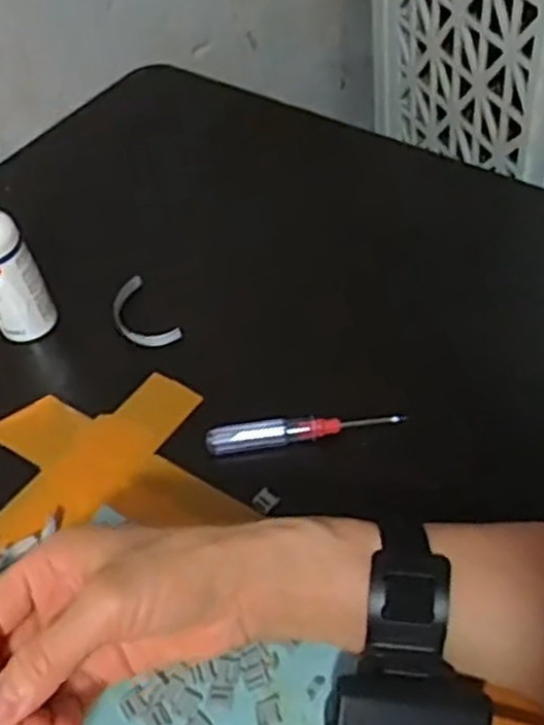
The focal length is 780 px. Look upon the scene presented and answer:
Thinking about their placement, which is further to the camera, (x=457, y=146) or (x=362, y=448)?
(x=457, y=146)

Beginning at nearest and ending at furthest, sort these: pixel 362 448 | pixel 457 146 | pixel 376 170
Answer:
pixel 362 448
pixel 376 170
pixel 457 146

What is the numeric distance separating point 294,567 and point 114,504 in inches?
6.45

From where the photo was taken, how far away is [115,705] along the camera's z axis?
0.402 meters

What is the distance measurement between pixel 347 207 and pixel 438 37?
0.854 feet

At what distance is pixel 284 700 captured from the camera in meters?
0.393

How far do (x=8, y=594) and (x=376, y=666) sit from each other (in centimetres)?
15.9

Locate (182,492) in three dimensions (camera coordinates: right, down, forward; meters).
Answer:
(-0.051, 0.076, 0.472)

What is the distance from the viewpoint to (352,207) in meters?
0.735

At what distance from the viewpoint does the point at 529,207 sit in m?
0.640

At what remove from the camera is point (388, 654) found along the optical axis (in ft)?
1.140

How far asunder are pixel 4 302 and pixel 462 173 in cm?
38.2

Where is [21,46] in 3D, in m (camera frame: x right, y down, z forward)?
(-0.210, -0.269, 0.677)

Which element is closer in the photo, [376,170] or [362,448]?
[362,448]

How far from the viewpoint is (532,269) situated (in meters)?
0.648

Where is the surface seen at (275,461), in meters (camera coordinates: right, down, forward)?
(0.004, 0.060, 0.479)

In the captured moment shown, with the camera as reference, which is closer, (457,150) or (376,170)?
(376,170)

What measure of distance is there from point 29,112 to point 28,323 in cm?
25.4

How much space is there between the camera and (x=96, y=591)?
12.53 inches

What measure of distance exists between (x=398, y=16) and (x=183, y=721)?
799mm

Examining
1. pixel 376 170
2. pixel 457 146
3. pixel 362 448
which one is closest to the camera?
pixel 362 448

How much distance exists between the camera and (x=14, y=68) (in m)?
0.680

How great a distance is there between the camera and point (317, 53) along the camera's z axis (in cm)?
102.8
